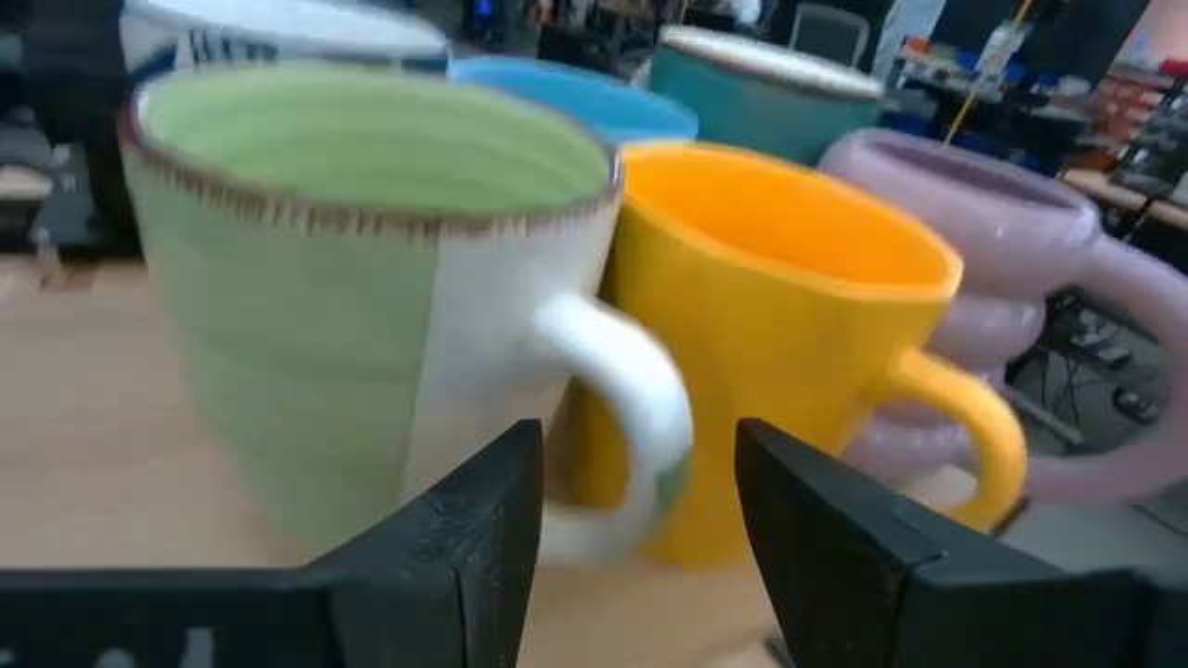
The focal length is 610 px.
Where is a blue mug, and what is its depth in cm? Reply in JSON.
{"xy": [776, 101], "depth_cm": 21.2}
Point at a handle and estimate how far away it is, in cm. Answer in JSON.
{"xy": [613, 353], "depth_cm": 10.1}
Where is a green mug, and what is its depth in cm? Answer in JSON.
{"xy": [398, 281], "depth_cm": 9.1}
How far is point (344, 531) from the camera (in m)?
0.128
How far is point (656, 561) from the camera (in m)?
0.173
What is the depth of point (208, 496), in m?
0.163
